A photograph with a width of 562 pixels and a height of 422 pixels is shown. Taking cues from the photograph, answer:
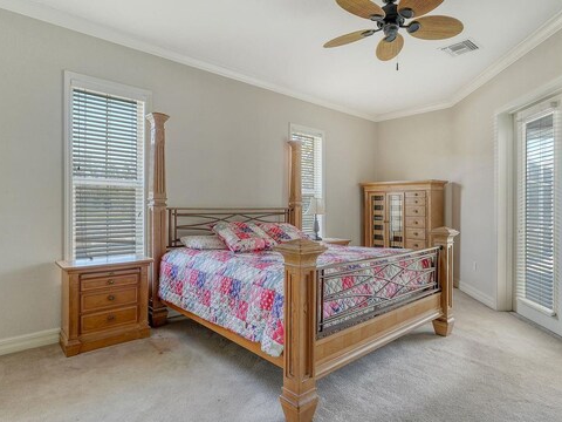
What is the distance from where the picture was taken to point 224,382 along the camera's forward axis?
2337 millimetres

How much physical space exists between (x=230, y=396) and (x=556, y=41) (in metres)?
3.89

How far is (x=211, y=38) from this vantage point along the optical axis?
3391 millimetres

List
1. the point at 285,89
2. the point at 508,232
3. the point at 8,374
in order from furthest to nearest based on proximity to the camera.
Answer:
the point at 285,89 → the point at 508,232 → the point at 8,374

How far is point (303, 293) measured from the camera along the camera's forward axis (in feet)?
5.98

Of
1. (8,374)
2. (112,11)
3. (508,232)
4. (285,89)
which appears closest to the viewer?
(8,374)

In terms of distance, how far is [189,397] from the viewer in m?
2.17

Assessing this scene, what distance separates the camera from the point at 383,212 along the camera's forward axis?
5377 mm

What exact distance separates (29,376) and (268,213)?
2.76 meters

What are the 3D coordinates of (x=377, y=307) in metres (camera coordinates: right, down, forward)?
(0.71, 0.70, 2.38)

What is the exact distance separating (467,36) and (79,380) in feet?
14.1

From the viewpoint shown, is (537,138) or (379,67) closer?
(537,138)

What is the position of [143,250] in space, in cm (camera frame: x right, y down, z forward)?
(-140, 40, 360)

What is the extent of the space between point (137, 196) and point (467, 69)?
403 cm

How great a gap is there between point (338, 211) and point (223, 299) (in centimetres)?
331

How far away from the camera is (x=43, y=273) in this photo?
10.1 ft

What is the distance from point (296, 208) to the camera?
462 centimetres

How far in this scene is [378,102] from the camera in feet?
17.1

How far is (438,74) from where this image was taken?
159 inches

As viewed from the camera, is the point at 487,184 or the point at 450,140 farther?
the point at 450,140

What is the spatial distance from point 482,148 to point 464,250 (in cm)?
146

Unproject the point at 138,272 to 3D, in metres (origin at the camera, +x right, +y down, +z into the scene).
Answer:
(-1.24, 0.55, 3.11)

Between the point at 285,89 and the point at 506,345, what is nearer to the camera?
the point at 506,345
